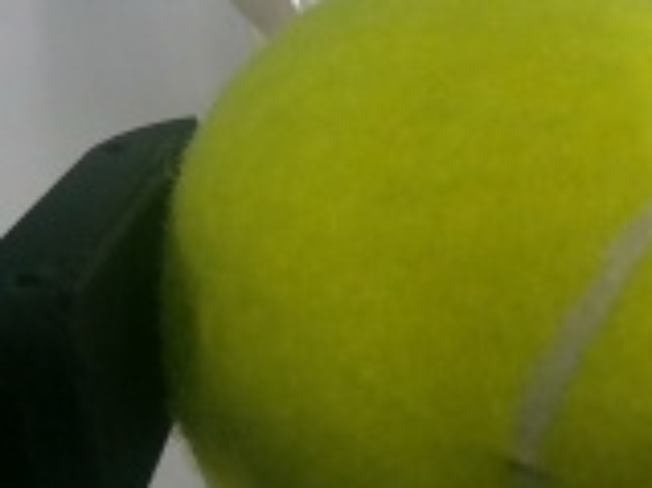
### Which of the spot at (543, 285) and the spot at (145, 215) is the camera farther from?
spot at (145, 215)

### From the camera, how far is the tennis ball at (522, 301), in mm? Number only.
63

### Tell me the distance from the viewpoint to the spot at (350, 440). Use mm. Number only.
68

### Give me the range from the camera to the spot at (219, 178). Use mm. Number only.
79

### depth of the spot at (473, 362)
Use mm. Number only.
64

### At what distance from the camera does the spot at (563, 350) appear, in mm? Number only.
62

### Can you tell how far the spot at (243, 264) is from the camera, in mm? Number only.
74

